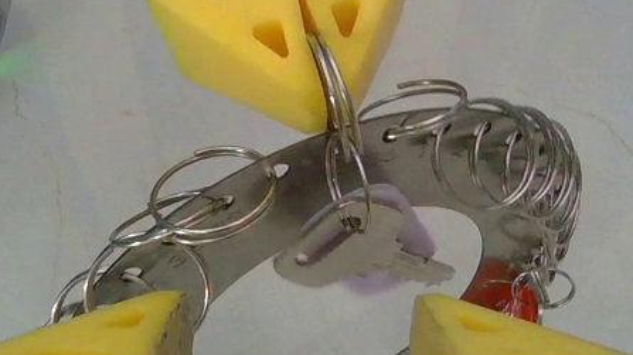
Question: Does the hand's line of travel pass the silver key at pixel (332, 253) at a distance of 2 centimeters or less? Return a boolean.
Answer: true

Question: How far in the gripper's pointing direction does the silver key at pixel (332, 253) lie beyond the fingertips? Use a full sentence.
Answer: The axial distance from the jaws to the silver key at pixel (332, 253) is 2.2 centimeters.

